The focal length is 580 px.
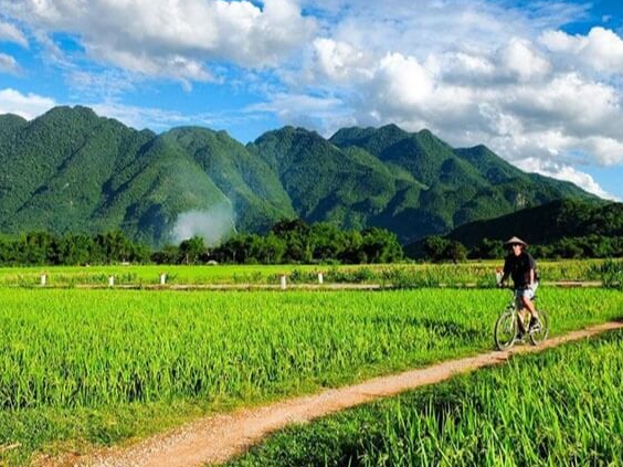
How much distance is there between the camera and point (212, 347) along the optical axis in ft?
37.9

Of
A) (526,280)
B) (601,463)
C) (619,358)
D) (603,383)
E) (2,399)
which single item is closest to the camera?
(601,463)

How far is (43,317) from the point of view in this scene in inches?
657

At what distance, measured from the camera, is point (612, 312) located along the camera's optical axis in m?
18.6

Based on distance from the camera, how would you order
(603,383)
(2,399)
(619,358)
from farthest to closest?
1. (2,399)
2. (619,358)
3. (603,383)

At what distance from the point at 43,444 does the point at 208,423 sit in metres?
2.00

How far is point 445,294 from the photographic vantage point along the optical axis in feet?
80.4

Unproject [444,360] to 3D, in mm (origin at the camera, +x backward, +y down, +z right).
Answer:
(-11817, 2622, 2747)

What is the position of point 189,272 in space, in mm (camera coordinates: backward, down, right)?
(-54248, 3605, -11271)

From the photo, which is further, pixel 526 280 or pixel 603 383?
pixel 526 280

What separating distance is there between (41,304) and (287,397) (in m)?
15.9

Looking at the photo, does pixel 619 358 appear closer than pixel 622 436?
No

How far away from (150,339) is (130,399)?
2877mm

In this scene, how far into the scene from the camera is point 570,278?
124 ft

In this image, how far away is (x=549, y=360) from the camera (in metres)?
8.35

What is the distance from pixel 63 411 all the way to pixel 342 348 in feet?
18.7

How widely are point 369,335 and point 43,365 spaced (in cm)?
678

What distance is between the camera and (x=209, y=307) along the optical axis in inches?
792

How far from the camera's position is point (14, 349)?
11037 millimetres

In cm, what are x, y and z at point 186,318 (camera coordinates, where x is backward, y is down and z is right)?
(-1629, 238, -348)

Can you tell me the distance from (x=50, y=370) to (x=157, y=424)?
293 centimetres

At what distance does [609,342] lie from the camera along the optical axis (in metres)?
9.50

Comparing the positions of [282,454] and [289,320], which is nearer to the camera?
[282,454]
